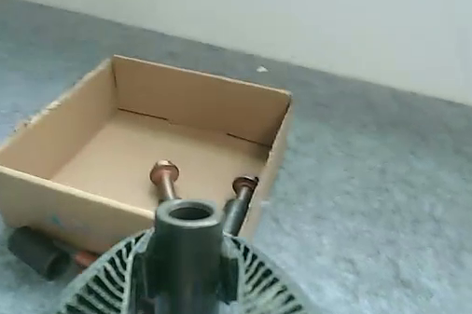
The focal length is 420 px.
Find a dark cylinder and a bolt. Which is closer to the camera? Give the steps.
Dark cylinder: at (186, 241), depth ≈ 10.3 cm
Bolt: at (165, 171), depth ≈ 29.3 cm
Compare the depths: 10.3 < 29.3
Answer: dark cylinder
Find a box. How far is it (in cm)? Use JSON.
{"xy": [113, 111], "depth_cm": 36.6}
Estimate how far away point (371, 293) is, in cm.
24.0
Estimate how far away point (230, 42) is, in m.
0.48
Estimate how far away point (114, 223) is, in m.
0.23
